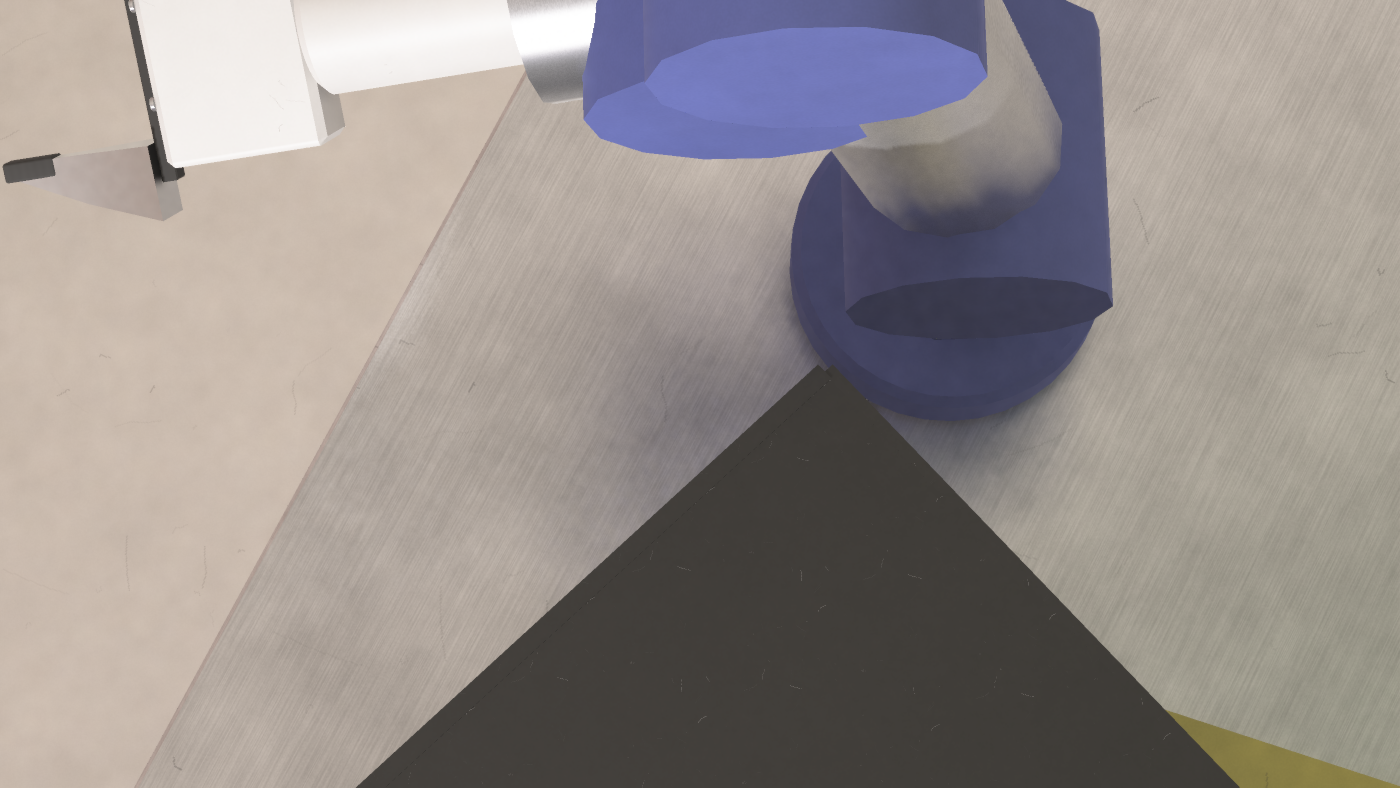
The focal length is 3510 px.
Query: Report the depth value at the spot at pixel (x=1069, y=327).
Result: 147 cm
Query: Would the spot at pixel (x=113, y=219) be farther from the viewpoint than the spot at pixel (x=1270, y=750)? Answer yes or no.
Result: Yes
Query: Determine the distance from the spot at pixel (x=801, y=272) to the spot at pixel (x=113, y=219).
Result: 78 cm
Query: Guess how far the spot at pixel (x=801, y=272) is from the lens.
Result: 148 cm
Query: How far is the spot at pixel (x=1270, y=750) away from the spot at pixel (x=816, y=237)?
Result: 29 cm
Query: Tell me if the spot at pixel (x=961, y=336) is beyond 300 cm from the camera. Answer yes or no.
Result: No
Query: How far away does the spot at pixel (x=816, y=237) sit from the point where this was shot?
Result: 148 cm
